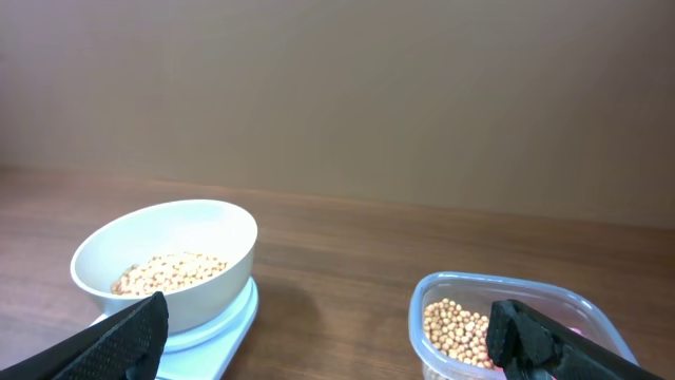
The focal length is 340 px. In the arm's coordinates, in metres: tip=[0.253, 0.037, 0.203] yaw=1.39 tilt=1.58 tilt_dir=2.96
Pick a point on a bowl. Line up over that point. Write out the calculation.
Bowl: pixel (200, 226)
Where the gripper would land: below the image
Gap right in the image ≈ -0.160 m
Gap up in the image ≈ 0.283 m
Image right, in the arm's axes = (cos(yaw), sin(yaw)) = (cos(1.39), sin(1.39)) = (0.180, 0.984)
Image up, in the arm's axes = (-sin(yaw), cos(yaw)) = (-0.984, 0.180)
Move = gap right × image right + gap up × image up = -0.160 × (0.180, 0.984) + 0.283 × (-0.984, 0.180) = (-0.307, -0.107) m
New position = tip + move = (0.253, 0.037) + (-0.307, -0.107) = (-0.054, -0.070) m
Length of the move = √((-0.307)² + (-0.107)²) = 0.325 m
Lined up before the move (within 0.02 m)? 0.325 ≥ 0.02, so no
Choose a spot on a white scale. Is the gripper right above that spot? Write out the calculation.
White scale: pixel (200, 348)
Where the gripper would land: below the image
Gap right in the image ≈ -0.122 m
Gap up in the image ≈ 0.151 m
Image right, in the arm's axes = (cos(yaw), sin(yaw)) = (cos(1.39), sin(1.39)) = (0.180, 0.984)
Image up, in the arm's axes = (-sin(yaw), cos(yaw)) = (-0.984, 0.180)
Move = gap right × image right + gap up × image up = -0.122 × (0.180, 0.984) + 0.151 × (-0.984, 0.180) = (-0.171, -0.093) m
New position = tip + move = (0.253, 0.037) + (-0.171, -0.093) = (0.082, -0.056) m
Length of the move = √((-0.171)² + (-0.093)²) = 0.195 m
Lined up (within 0.02 m)? 0.195 ≥ 0.02, so no
